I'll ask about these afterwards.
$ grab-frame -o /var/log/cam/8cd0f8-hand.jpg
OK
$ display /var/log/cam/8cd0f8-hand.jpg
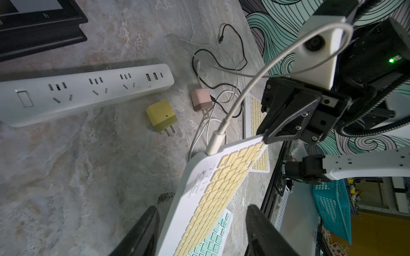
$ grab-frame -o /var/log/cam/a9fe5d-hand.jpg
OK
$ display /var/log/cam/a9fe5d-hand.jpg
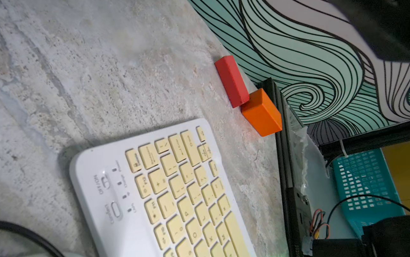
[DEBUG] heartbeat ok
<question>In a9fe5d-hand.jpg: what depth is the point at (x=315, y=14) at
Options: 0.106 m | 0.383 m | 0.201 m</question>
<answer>0.383 m</answer>
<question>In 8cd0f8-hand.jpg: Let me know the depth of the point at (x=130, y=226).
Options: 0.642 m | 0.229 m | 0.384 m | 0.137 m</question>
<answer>0.229 m</answer>
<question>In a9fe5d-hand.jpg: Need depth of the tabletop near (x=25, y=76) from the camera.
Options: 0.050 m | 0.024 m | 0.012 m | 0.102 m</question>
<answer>0.102 m</answer>
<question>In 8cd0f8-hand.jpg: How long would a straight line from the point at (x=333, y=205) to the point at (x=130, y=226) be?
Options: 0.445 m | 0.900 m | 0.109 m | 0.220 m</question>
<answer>0.900 m</answer>
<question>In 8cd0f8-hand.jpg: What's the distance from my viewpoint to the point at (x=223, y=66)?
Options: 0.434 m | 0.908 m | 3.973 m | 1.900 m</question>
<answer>0.434 m</answer>
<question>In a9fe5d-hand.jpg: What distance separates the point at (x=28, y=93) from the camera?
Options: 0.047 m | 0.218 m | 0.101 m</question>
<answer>0.101 m</answer>
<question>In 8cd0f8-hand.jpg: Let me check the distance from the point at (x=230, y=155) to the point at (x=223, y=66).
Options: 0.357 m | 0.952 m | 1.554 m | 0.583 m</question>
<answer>0.357 m</answer>
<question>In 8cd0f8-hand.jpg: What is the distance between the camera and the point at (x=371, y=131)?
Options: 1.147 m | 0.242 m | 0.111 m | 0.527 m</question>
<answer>0.242 m</answer>
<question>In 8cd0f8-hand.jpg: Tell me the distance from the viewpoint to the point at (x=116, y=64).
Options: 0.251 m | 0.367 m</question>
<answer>0.251 m</answer>
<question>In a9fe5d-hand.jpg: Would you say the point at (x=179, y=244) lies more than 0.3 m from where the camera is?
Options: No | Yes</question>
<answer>No</answer>
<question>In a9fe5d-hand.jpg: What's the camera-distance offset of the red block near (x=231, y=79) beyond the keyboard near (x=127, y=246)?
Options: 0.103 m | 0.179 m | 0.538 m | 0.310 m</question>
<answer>0.179 m</answer>
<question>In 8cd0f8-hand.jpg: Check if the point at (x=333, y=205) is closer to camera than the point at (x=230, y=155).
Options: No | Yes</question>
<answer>No</answer>
